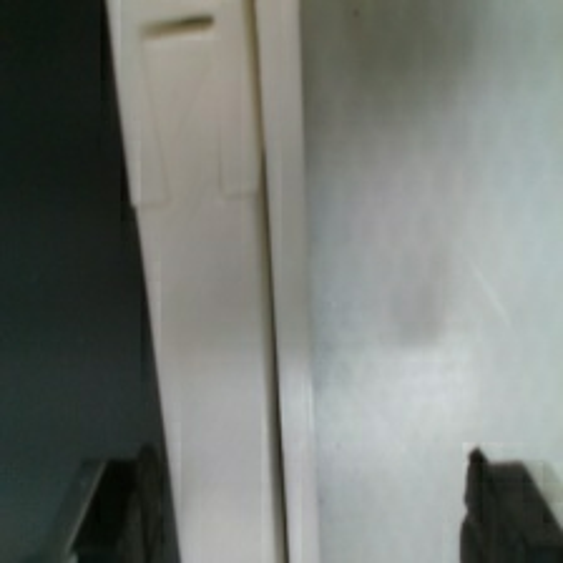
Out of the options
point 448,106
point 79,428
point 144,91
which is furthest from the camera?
point 79,428

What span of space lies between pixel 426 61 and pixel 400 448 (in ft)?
0.189

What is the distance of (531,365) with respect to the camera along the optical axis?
0.104 metres

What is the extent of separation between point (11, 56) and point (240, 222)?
62 millimetres

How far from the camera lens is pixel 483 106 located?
0.090 metres

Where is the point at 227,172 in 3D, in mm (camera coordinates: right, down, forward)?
(-10, -10, 68)

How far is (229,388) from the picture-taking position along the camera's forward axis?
75 mm

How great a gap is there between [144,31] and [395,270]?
64 millimetres

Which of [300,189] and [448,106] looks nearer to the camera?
[300,189]

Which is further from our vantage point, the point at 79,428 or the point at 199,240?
the point at 79,428

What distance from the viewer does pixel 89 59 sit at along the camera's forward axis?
89 millimetres

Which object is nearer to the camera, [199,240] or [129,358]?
[199,240]

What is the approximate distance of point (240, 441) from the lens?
7.7 centimetres

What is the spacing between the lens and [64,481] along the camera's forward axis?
116 millimetres

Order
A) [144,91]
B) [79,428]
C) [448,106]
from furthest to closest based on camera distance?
[79,428] > [448,106] > [144,91]

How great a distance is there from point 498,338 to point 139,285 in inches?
3.63

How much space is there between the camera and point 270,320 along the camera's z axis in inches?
2.89

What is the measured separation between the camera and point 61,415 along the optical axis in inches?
4.37

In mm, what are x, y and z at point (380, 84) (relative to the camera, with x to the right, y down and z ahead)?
(21, -24, 89)

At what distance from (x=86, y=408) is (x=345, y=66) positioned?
0.086 m

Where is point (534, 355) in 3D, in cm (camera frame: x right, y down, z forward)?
(6.5, 1.1, 10.4)

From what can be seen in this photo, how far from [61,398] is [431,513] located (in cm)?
10.5

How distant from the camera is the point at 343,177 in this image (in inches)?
3.65
